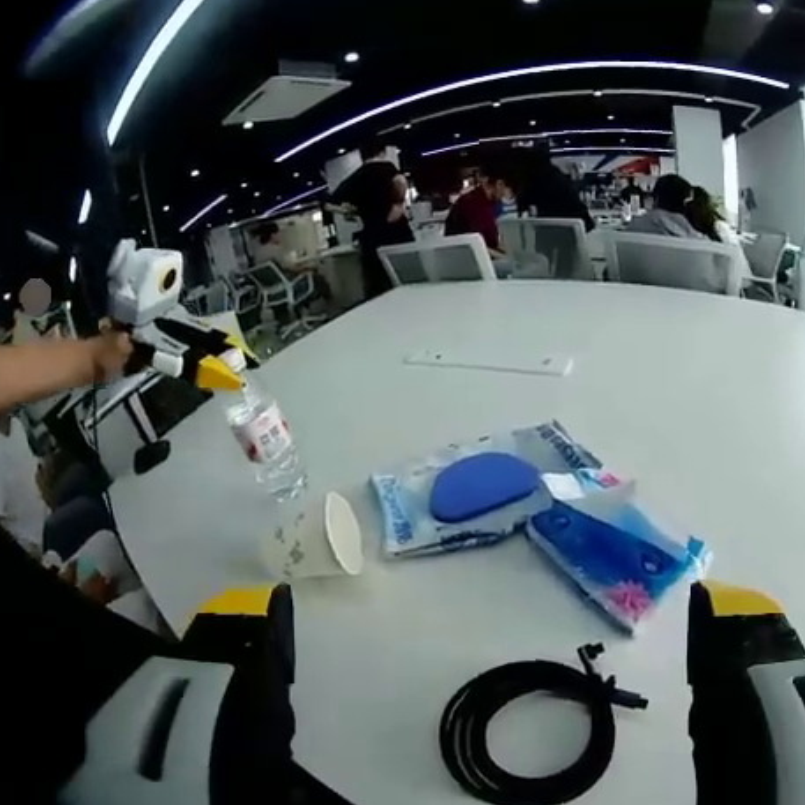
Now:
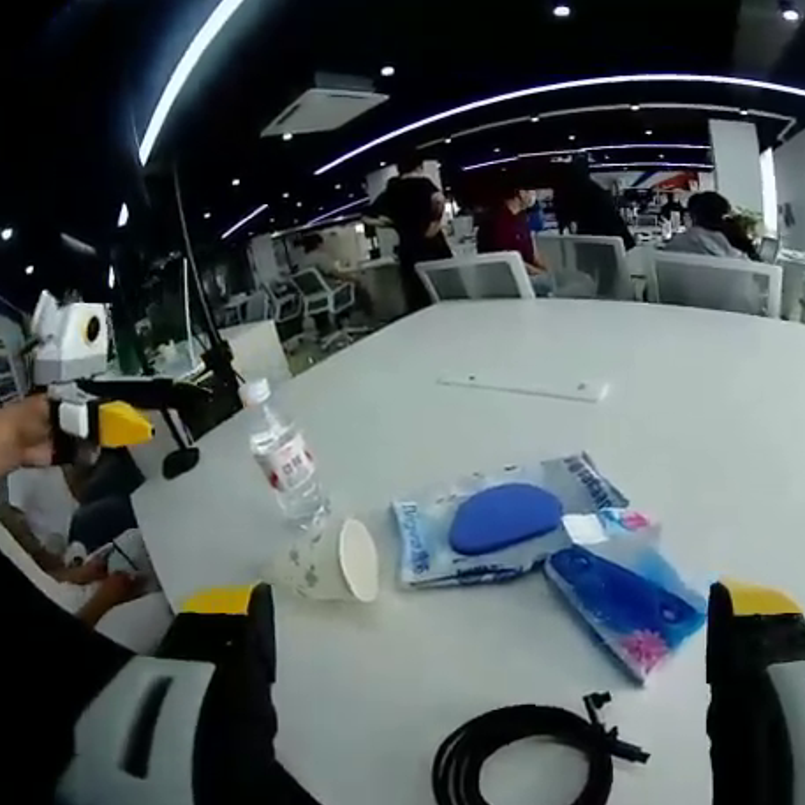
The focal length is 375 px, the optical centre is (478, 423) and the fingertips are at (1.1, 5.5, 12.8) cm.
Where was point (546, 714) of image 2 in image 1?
[544, 668]
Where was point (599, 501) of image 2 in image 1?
[573, 464]
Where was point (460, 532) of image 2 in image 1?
[440, 502]
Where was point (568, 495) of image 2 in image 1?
[542, 461]
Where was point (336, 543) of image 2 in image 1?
[321, 515]
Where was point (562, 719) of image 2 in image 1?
[560, 673]
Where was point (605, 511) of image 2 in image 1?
[581, 471]
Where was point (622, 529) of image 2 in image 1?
[599, 487]
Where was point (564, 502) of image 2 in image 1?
[539, 467]
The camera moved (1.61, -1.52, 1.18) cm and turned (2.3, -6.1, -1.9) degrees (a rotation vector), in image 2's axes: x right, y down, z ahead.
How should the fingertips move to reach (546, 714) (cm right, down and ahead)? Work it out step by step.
Same point in image 1: (544, 668)
Lens distortion: too large to triangulate
Depth by eye ≈ 19.0 cm
Right of the camera ≈ 4.5 cm
Down from the camera ≈ 19.3 cm
From the fingertips = (right, down, depth) - fingertips = (4.5, 19.3, 19.0) - (1.1, 5.5, 12.8) = (3.4, 13.8, 6.2) cm
Between the fingers? no
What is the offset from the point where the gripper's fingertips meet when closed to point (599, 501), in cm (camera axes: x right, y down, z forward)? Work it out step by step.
Same point in image 1: (573, 464)
Lens distortion: too large to triangulate
Depth by eye ≈ 34.8 cm
Right of the camera ≈ 11.8 cm
Down from the camera ≈ 7.6 cm
From the fingertips = (right, down, depth) - fingertips = (11.8, 7.6, 34.8) - (1.1, 5.5, 12.8) = (10.7, 2.1, 22.0) cm
Between the fingers? no
